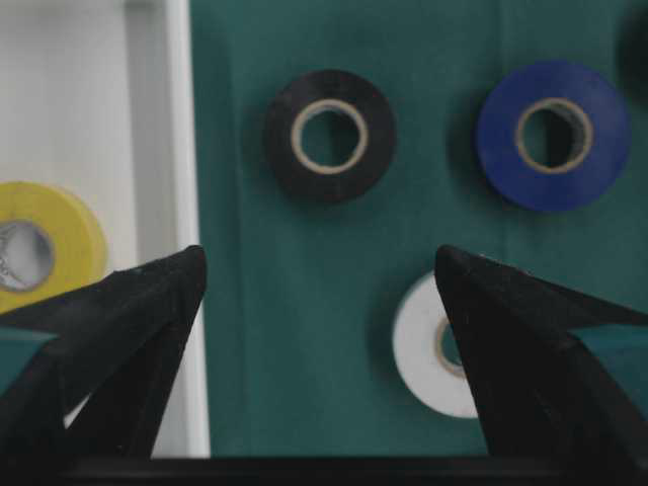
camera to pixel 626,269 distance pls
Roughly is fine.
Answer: 13in.
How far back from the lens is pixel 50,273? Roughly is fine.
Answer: 13in.
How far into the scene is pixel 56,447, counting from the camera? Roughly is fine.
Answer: 4in.
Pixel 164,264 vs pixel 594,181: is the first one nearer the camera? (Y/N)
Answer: Y.
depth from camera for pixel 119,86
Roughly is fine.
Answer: 13in.
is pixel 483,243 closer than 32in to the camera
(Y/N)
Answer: Y.
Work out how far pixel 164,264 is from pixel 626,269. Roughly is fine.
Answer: 11in.
